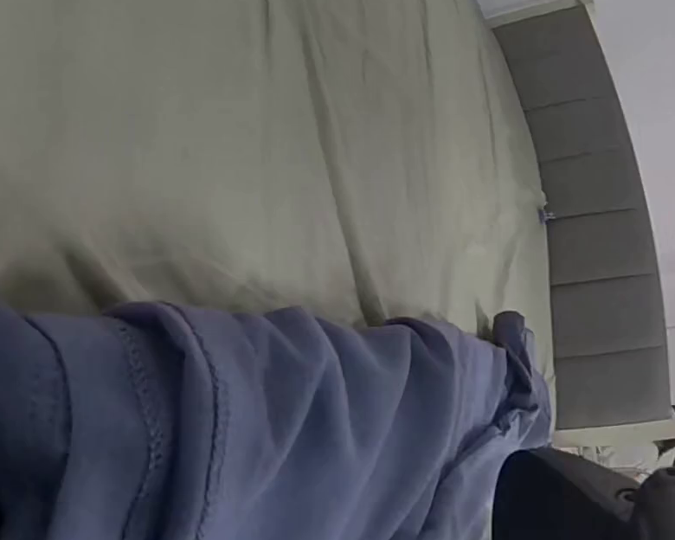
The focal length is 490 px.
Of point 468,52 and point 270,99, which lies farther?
point 468,52

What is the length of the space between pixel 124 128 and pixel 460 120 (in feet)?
1.51

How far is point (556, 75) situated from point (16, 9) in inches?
54.88

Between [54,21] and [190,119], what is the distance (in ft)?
0.16

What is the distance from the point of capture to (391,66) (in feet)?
0.99

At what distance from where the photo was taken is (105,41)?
101 mm

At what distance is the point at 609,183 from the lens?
1.09 m

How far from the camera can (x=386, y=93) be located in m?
0.28

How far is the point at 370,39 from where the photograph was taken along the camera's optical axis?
10.78 inches

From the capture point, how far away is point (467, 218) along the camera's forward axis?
18.40 inches

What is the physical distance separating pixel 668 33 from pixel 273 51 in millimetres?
1920

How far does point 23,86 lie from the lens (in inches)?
3.19

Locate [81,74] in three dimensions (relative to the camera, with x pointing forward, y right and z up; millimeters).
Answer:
(95, -57, 44)

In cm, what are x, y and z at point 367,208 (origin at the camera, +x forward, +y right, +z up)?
(23.5, 1.5, 2.9)

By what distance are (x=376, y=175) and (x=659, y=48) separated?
1.90 meters

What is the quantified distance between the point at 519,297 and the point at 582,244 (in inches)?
16.81

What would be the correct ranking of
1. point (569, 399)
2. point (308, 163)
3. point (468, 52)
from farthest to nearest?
1. point (569, 399)
2. point (468, 52)
3. point (308, 163)

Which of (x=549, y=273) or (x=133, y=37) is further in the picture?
(x=549, y=273)

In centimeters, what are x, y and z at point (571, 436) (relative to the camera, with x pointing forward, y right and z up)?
(105.5, 55.8, -39.5)

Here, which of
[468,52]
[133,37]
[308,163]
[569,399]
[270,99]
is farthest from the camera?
[569,399]

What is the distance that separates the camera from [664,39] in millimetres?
1447

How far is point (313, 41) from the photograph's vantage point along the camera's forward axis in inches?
7.94

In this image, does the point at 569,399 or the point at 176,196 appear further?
the point at 569,399
